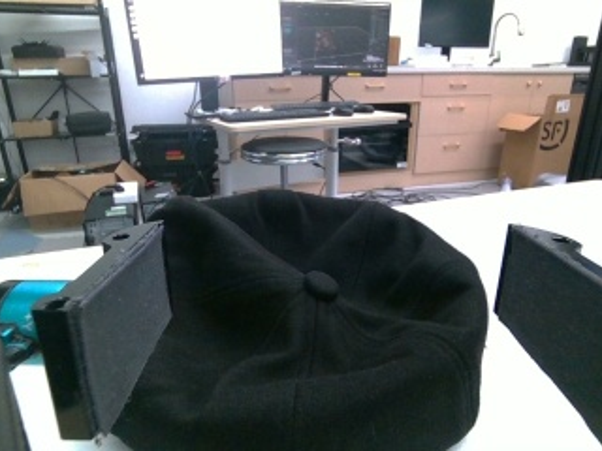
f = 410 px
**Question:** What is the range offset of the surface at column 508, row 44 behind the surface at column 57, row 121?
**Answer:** 2.4 feet.

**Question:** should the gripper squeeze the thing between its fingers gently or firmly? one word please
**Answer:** gently

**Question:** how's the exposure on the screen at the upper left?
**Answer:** blown out to white

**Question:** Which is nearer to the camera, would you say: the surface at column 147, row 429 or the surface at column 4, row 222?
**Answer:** The surface at column 147, row 429.

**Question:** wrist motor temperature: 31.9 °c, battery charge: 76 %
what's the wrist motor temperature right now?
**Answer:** 31.9 °c

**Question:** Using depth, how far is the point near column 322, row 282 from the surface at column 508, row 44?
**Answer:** 12.9 feet.

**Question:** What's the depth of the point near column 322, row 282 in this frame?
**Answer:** 0.7 feet.

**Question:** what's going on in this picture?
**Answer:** a black cap sits on a white table between two dark gripper fingers, with a desk, monitors, a stool and cabinets in the room behind.

